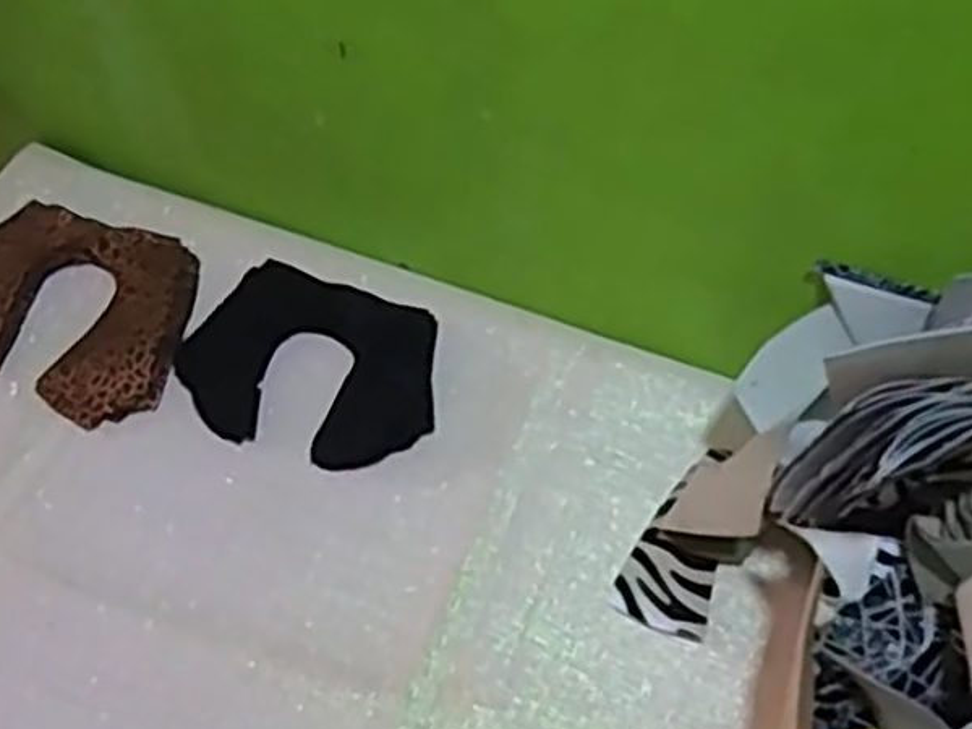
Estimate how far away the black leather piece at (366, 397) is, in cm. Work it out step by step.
Opposite edges: (180, 346), (434, 428)
Physical size ≈ 17.0 cm
Size in the image = √((434 − 180)² + (428 − 346)²) = 267 px
Focal length ≈ 1090 px
Distance = focal length × physical size / size in the image = 1090 × 17.0 / 267 = 69.4 cm
